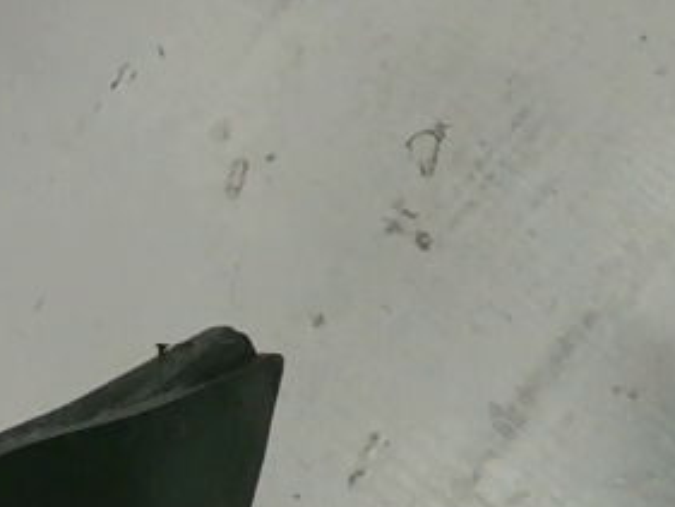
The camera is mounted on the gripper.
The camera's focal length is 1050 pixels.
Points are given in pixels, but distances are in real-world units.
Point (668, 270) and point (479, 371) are 5 centimetres apart.
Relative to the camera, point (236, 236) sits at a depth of 30 centimetres.
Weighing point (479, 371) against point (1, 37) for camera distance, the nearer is point (479, 371).
